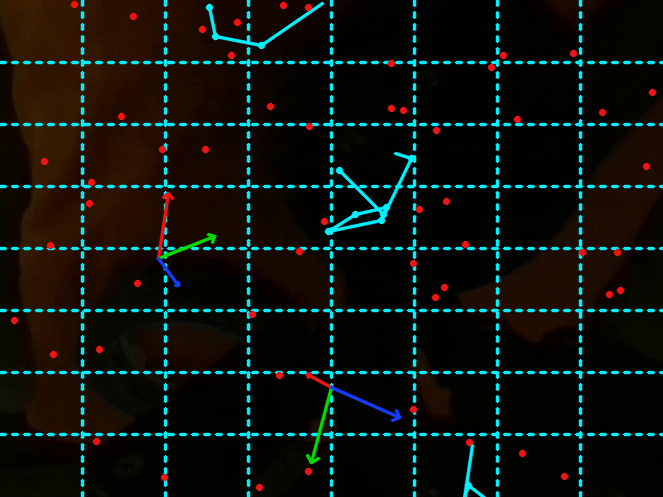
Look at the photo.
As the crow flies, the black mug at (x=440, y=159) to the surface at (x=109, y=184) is 133 mm.
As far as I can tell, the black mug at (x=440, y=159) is 176 mm from the camera.
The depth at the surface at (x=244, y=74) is 187 mm.
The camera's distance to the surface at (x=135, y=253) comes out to 216 mm.
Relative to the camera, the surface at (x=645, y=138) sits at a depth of 281 mm.
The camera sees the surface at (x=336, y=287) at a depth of 238 mm.
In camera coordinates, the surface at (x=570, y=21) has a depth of 217 mm.
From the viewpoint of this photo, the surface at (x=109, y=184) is 206 mm away.
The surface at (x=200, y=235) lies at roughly 212 mm from the camera.
